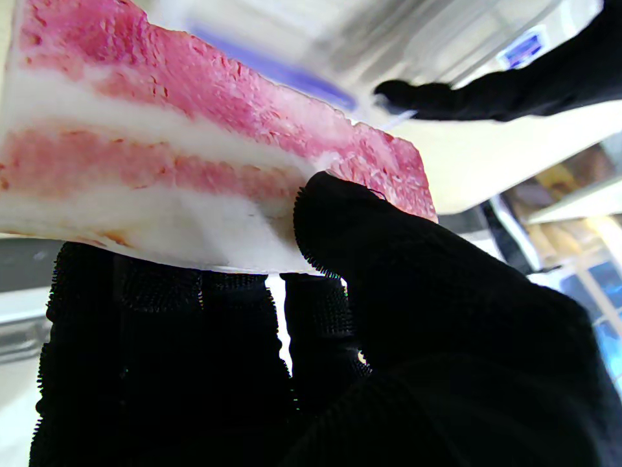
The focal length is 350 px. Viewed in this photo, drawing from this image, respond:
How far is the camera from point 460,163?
0.604 meters

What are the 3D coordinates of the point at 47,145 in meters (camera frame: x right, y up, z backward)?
(-0.061, 0.020, -0.076)

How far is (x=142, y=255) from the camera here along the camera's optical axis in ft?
0.286

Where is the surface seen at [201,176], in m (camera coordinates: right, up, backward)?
(-0.030, 0.016, -0.095)

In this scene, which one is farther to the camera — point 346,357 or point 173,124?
point 346,357

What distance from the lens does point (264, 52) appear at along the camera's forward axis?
25.7 cm

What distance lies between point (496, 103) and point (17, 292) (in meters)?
0.469

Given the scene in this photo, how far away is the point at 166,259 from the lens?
0.296 ft

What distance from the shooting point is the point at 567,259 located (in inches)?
57.98

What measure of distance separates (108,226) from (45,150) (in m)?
0.022

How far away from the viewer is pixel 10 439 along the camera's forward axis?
291mm

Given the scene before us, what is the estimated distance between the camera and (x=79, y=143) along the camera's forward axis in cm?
7.9

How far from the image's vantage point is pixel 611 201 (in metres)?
1.614

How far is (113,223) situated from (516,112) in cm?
24.7

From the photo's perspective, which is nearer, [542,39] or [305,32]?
[305,32]

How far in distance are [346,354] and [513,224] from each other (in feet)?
4.874
